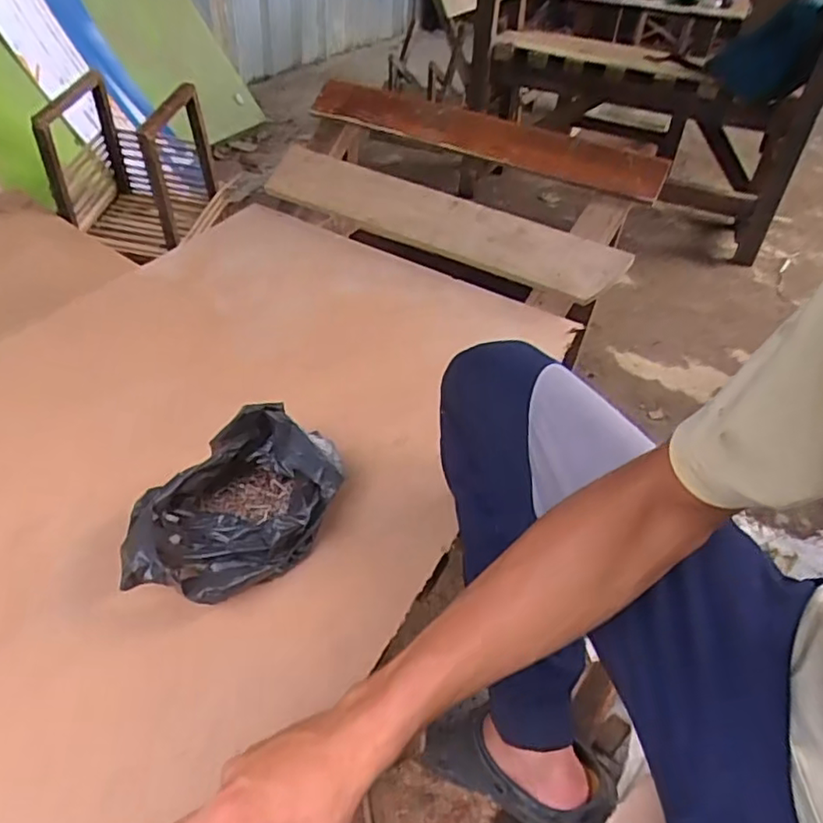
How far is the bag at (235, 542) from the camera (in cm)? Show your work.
Opposite edges: (125, 591), (310, 431)
Actual size ≈ 23.1 cm
Apparent size = sqrt((310 - 125)^2 + (591 - 431)^2) = 245 px
Focal length ≈ 630 px
Distance = focal length * actual size / apparent size = 630 * 23.1 / 245 = 59.4 cm
